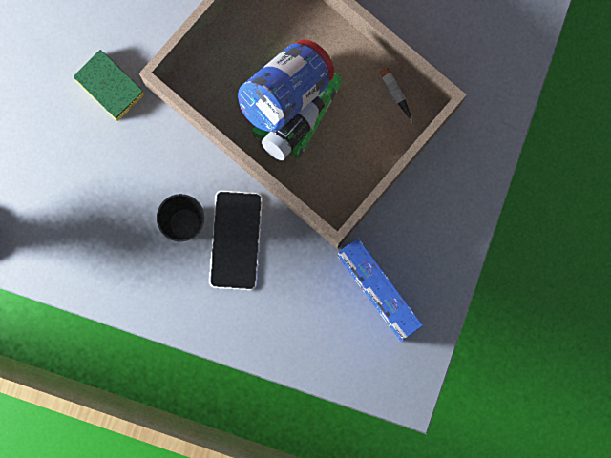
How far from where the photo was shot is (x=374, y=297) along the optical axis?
115.91 inches

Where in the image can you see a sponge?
(109, 85)

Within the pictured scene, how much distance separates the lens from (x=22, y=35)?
307.4 cm

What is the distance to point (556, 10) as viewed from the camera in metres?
3.075

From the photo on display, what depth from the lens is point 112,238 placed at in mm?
3047

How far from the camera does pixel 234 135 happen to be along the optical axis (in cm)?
305.7

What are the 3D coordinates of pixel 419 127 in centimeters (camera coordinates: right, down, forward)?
(18.0, -16.1, 305.7)

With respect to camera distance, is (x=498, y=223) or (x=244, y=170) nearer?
(x=244, y=170)

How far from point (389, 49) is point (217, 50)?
10.86 inches

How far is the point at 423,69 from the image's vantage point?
294.7cm

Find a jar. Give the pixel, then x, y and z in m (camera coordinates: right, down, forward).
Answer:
(285, 85), at (-0.029, -0.213, 2.865)

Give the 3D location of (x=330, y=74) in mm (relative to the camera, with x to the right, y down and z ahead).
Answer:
(38, -234, 2935)

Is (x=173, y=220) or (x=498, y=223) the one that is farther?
(x=498, y=223)

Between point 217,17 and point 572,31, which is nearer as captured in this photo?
point 217,17

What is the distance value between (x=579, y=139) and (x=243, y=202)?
3.117ft

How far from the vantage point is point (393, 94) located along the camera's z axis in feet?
10.000

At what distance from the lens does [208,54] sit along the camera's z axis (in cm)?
306.8

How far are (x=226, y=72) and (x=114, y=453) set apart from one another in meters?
0.957

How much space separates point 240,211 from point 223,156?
0.300 ft
